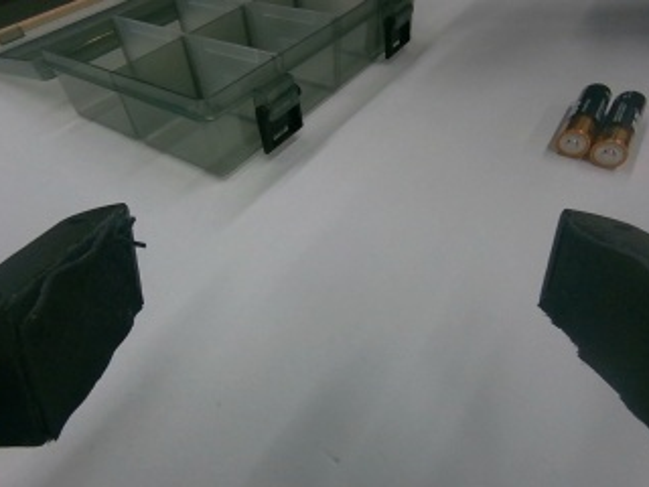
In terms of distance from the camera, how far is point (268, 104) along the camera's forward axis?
7.86 inches

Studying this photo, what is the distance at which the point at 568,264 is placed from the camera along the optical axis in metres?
0.084

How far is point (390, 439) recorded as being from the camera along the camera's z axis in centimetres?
12.5

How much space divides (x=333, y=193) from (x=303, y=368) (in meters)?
0.087

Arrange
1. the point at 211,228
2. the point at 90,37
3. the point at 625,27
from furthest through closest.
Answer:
the point at 625,27 > the point at 90,37 > the point at 211,228

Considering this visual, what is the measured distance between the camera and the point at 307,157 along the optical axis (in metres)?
0.220

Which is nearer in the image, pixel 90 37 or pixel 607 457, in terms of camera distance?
pixel 607 457

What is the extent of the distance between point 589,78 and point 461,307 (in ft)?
0.633

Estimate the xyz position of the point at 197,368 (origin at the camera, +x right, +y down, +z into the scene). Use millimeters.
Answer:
(-42, 41, 143)

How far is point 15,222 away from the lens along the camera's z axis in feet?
0.649

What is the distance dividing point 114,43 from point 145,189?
0.117 m

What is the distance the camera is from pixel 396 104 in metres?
0.251

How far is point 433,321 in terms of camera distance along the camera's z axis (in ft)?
0.496

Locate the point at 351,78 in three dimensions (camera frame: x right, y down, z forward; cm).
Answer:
(1.7, -10.1, 26.9)

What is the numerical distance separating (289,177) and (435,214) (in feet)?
0.229

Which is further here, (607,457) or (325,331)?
(325,331)

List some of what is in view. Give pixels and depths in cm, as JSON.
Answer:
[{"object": "box", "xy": [213, 78], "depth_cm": 23.5}]

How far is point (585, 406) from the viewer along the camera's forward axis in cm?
12.9
